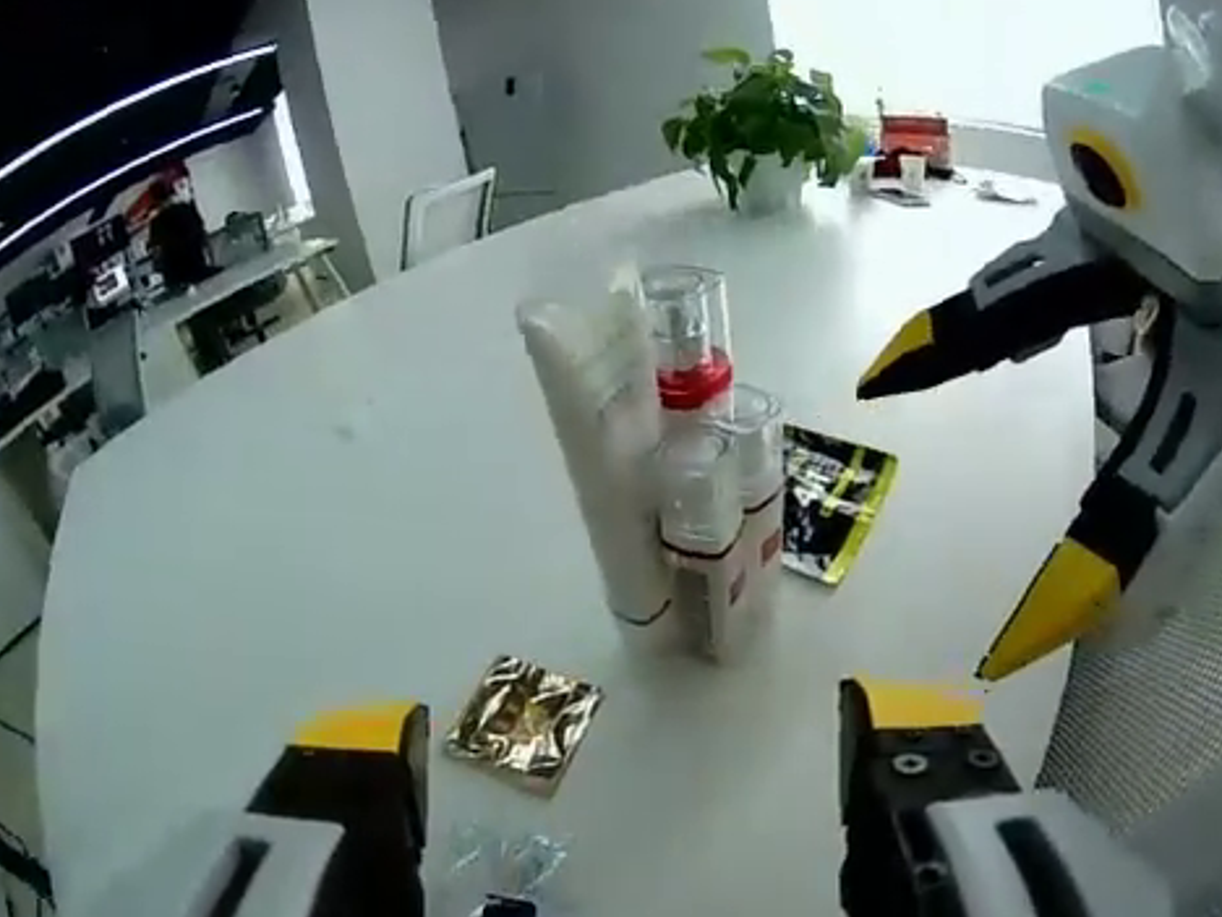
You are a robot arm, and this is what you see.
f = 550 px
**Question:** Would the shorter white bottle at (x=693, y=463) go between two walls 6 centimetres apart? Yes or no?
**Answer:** yes

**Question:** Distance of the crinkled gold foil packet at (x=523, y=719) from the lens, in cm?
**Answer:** The distance between the lens and the crinkled gold foil packet at (x=523, y=719) is 23.9 centimetres.

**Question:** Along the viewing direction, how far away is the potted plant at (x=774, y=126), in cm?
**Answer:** The potted plant at (x=774, y=126) is at a depth of 84.5 centimetres.

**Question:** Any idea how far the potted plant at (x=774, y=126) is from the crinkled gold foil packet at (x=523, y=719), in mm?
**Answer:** The direct distance between the potted plant at (x=774, y=126) and the crinkled gold foil packet at (x=523, y=719) works out to 974 millimetres.

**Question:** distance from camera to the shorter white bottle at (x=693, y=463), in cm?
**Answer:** The distance between the lens and the shorter white bottle at (x=693, y=463) is 18.9 centimetres.

